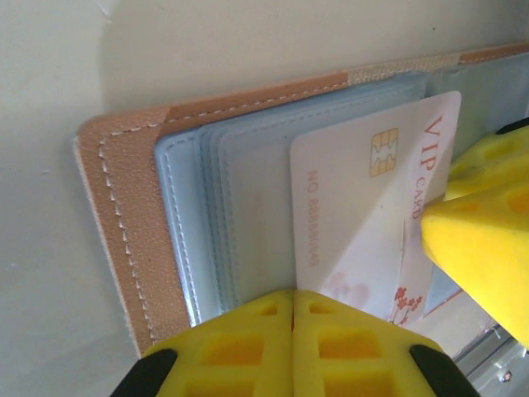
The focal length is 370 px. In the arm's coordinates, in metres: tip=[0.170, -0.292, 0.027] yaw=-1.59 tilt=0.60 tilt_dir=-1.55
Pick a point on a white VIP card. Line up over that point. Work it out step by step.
White VIP card: pixel (354, 168)
Going straight down, the gripper lands at: (267, 281)
Offset right in the image: about 0.019 m
Offset up in the image: about 0.033 m
Image right, in the arm's axes = (cos(yaw), sin(yaw)) = (cos(-1.59), sin(-1.59)) = (-0.019, -1.000)
Image up, in the arm's axes = (-sin(yaw), cos(yaw)) = (1.000, -0.019)
Move = offset right * image right + offset up * image up = 0.019 * (-0.019, -1.000) + 0.033 * (1.000, -0.019) = (0.033, -0.020) m
Goal = tip + move = (0.170, -0.292) + (0.033, -0.020) = (0.203, -0.312) m
Distance to move = sqrt(0.033^2 + (-0.020)^2) = 0.039 m
Lined up already (within 0.02 m)? 0.039 >= 0.02, so no
